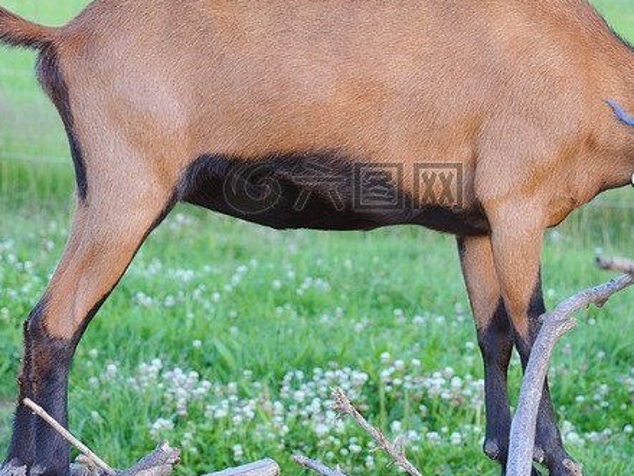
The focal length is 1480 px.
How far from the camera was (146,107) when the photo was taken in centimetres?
371

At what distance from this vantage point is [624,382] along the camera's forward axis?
5.90 m

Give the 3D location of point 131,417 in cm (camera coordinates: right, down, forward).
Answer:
(-69, 67, 558)

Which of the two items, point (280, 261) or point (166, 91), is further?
point (280, 261)

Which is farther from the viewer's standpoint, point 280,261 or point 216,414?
point 280,261

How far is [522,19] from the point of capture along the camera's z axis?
3.95 metres

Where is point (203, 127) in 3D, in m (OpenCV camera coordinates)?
(-0.29, -0.28, 3.75)

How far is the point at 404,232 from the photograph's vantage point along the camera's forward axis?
339 inches

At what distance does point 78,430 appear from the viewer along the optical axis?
219 inches

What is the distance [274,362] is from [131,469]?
235 cm

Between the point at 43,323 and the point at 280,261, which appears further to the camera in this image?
the point at 280,261

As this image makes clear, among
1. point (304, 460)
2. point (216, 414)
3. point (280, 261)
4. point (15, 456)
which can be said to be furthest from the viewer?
point (280, 261)

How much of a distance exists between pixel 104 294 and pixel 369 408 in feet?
6.89

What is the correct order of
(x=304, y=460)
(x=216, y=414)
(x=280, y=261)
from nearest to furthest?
(x=304, y=460) < (x=216, y=414) < (x=280, y=261)

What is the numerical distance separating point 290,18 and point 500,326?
3.48 feet

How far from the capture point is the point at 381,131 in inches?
149

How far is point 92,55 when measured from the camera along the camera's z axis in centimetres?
379

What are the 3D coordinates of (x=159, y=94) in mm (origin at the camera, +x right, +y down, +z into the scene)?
(-396, -360, 3718)

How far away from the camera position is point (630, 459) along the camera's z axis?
5327 mm

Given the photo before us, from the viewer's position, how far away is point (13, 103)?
33.2 ft

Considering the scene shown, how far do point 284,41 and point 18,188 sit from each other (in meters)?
5.57

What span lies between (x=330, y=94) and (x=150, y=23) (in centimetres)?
50

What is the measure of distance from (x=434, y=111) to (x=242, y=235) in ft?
14.9
